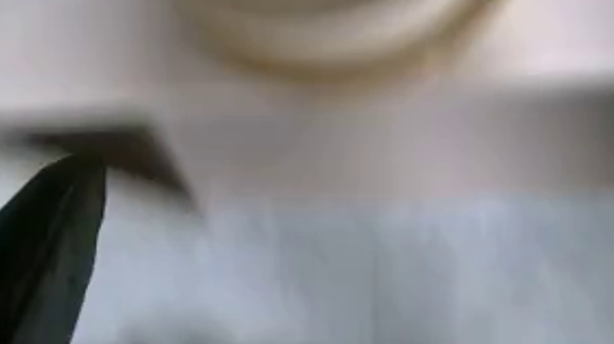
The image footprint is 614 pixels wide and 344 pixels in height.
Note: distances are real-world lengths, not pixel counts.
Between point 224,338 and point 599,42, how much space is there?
20.20 inches

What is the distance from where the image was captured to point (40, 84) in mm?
374

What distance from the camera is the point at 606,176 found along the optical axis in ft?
1.811

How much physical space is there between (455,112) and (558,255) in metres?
0.172

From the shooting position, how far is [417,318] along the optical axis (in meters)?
0.677

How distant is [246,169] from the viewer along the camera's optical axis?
0.635 m

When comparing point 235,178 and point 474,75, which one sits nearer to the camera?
point 474,75

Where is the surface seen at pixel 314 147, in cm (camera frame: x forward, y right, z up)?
(62.1, 0.7, 2.0)

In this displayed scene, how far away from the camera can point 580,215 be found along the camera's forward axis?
0.646m

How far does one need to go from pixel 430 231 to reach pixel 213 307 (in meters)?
0.232

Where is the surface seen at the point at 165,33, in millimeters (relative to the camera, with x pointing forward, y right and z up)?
(364, -71, 69)

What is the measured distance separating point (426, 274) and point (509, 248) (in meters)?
0.082

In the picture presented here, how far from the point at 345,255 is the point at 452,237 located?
0.105 metres

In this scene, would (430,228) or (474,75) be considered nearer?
(474,75)

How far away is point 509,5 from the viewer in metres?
0.323

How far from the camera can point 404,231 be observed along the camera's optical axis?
68.7 cm

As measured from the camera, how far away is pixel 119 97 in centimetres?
36.7

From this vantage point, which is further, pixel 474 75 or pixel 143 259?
pixel 143 259

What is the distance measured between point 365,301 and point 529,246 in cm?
16.4

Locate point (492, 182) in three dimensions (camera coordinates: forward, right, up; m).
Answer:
(0.579, 0.151, -0.009)

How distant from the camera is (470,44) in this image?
32.4cm
